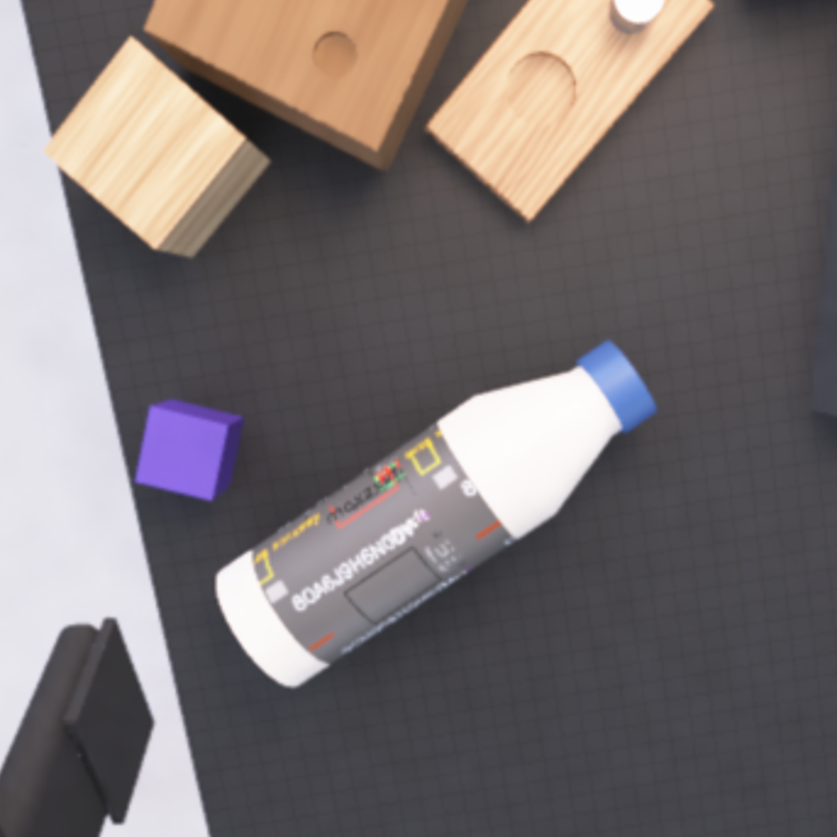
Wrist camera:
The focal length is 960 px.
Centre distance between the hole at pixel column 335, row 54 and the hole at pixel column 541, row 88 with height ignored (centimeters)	7
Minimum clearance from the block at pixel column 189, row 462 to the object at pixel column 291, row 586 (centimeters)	2
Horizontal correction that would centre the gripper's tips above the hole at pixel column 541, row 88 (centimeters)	12
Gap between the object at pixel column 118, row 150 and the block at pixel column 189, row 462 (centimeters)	5
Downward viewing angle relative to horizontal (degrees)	84
